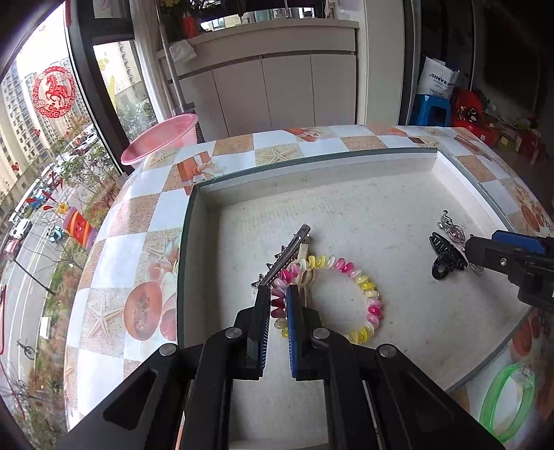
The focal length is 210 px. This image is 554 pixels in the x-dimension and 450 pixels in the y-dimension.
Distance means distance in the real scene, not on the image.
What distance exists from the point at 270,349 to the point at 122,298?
13.9 centimetres

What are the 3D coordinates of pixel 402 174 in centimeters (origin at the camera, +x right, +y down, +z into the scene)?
(14.4, -7.2, 21.3)

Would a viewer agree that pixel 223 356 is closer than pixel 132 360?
Yes

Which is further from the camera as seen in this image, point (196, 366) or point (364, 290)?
point (364, 290)

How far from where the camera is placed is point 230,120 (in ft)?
3.929

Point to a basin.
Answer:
[163, 138]

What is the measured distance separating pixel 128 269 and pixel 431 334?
26.0cm

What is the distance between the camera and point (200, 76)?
0.916 m

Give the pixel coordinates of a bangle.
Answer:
[507,402]

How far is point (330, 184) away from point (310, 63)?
120.2 centimetres

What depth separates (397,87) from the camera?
92.4 centimetres

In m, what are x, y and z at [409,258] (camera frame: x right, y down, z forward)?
(0.104, 0.017, 0.148)

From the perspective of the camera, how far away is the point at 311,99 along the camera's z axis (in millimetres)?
1129

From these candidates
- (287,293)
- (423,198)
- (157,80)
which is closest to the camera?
(287,293)

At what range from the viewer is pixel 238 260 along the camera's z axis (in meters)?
0.168

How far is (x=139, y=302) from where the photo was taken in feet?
0.483

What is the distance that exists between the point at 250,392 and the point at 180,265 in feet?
0.309

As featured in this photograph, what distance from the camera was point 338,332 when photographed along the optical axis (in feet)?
0.402

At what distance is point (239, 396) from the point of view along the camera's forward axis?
0.104m
